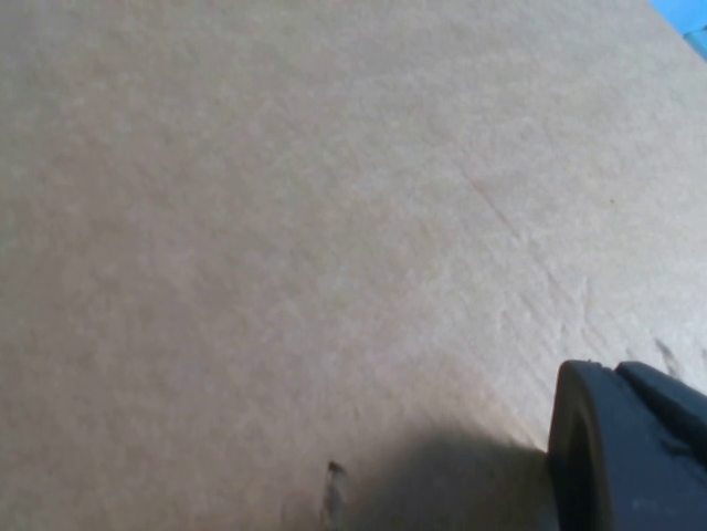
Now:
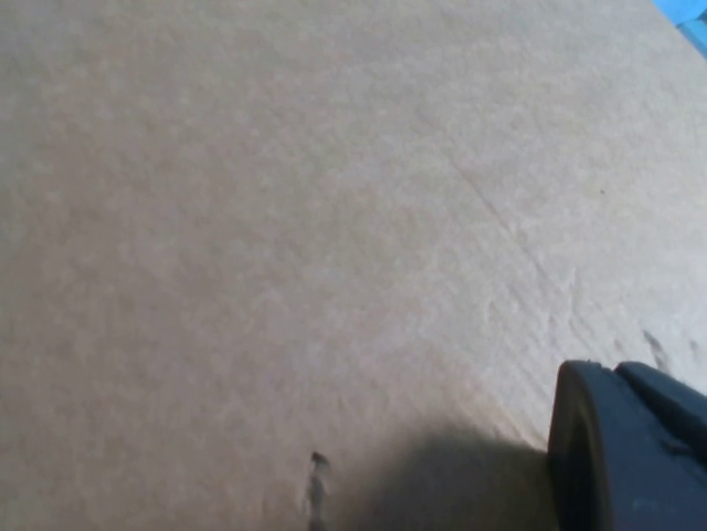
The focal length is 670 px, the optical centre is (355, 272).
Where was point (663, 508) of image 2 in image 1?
on the gripper
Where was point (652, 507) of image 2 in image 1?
on the gripper
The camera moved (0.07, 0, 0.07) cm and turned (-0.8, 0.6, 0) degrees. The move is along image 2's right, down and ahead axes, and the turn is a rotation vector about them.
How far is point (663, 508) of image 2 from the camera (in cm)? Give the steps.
In image 1: it moves with the camera, so can't triangulate
Estimated depth: about 7.3 cm
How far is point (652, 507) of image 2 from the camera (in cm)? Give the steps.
In image 1: it moves with the camera, so can't triangulate
Estimated depth: about 7.3 cm
